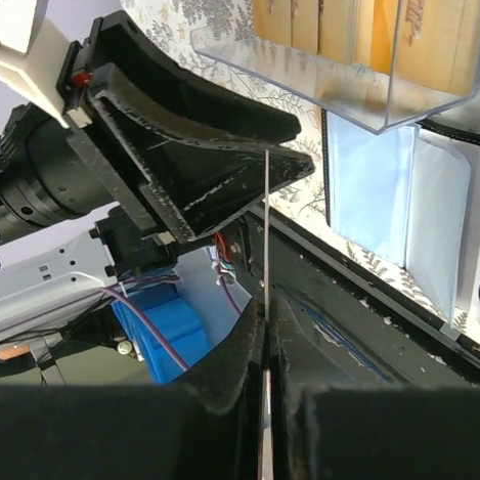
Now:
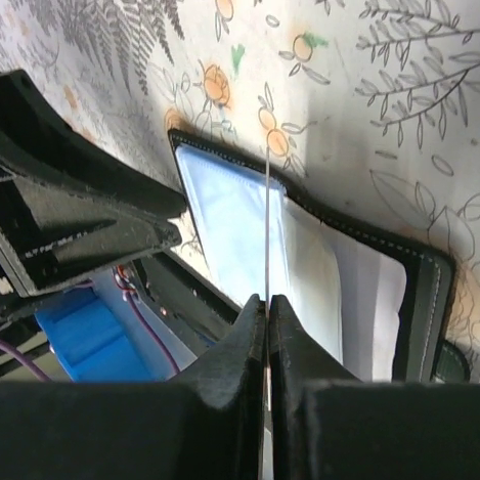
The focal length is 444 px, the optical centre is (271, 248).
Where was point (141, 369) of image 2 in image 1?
hidden
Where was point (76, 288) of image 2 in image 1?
[163, 284]
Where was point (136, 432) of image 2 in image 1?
on the gripper
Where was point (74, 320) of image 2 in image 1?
[159, 311]
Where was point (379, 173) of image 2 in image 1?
out of view
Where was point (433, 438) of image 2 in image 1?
on the gripper
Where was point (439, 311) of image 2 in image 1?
out of view
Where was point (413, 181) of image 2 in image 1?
out of view
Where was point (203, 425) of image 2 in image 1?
on the gripper
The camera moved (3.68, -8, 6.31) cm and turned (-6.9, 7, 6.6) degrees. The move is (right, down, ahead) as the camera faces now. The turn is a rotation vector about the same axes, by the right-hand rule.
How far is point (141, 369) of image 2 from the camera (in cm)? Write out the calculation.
In image 1: hidden, so can't triangulate
Depth by eye ≈ 81.3 cm
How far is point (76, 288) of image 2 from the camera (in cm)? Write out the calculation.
In image 1: (163, 284)
Lens distortion: small
Without the rotation = (163, 284) rotated by (6.9, -7, -6.6) degrees = (106, 247)
Shift in y = 247 - 288 = -41 px
Pixels from centre = 247 - 248 = -1 px
Depth = (focal length * move down - pixels from centre * move ahead) / shift = (444 * (-8) - (-1) * 6.31) / (-41) = (-3552 - (-6.31)) / (-41) = -3545.69 / (-41) = 86.5 cm
